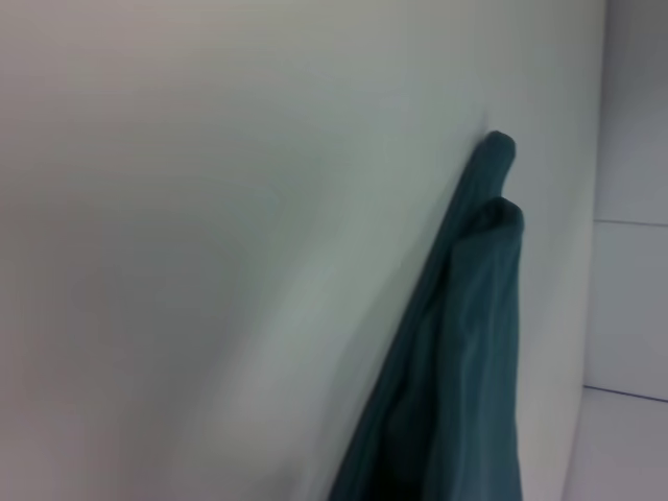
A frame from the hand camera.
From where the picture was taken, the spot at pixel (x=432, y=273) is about 10.6 inches away.
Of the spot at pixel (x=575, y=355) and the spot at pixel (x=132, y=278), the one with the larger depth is the spot at pixel (x=575, y=355).
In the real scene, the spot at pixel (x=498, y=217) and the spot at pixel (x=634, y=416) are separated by 39.3 inches, point to point.
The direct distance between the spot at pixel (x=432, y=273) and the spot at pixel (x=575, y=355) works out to 31.8 inches.
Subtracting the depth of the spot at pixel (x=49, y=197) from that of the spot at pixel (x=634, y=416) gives 41.3 inches.
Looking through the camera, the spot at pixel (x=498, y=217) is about 12.4 inches away.
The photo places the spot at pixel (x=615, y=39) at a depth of 34.4 inches.
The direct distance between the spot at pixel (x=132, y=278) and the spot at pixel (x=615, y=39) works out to 36.3 inches.
